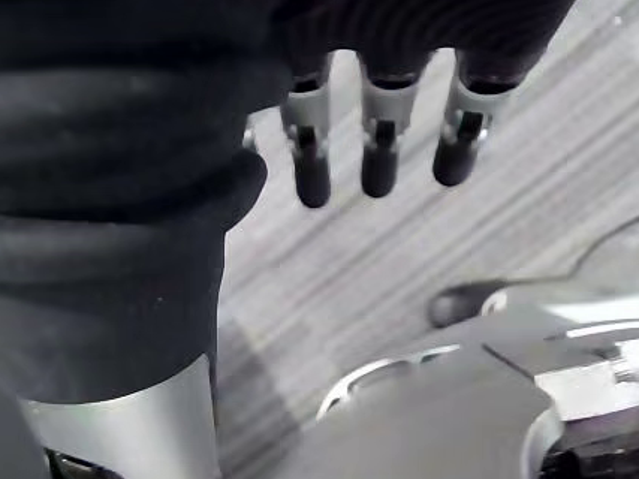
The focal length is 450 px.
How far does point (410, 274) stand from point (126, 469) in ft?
1.83

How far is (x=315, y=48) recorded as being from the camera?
0.07m

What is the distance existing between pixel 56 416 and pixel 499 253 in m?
0.56

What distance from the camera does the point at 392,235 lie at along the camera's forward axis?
628mm

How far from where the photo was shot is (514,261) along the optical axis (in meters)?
0.55

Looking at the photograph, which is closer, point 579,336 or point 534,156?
point 579,336

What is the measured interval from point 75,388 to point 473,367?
0.12 m

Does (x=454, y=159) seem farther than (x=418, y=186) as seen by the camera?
No

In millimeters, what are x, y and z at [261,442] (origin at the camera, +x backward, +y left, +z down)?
(-671, 86, 300)

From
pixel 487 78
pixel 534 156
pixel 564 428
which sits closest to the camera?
pixel 487 78

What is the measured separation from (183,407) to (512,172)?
22.77 inches

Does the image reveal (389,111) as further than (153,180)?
Yes

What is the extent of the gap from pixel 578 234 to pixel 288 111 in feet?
1.67

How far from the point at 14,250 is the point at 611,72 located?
65.9 centimetres

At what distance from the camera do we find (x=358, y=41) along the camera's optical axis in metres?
0.07

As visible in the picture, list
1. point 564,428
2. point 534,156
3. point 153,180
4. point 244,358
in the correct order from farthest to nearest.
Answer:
point 244,358, point 534,156, point 564,428, point 153,180

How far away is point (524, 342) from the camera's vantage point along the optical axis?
18.6 cm

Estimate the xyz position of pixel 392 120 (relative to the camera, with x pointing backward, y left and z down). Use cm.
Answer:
(-13.4, -2.2, -3.5)

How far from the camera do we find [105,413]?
0.07 m

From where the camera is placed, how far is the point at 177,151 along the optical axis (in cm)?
5.2

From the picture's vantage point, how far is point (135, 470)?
0.240ft

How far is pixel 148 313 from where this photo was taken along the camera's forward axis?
0.205 ft

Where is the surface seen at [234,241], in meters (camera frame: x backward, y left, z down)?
(-0.743, 0.135, 0.003)
